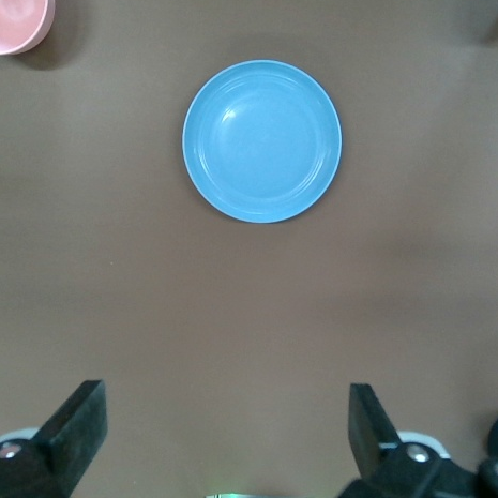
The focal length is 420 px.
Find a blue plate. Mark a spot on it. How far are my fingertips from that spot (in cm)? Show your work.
Where the fingertips would meet: pixel (231, 393), depth ≈ 16.4 cm
Blue plate: pixel (261, 141), depth ≈ 53.6 cm
Forward = object depth - fingertip depth = 53.6 - 16.4 = 37.2 cm
Right of the fingertips ≈ 1.5 cm
Down from the fingertips ≈ -19.0 cm
Distance = √(forward² + right² + down²) = √(37.2² + 1.5² + (-19.0)²) = 41.8 cm
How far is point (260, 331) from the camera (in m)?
0.601
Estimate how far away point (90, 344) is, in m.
0.614
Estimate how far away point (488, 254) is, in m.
0.565
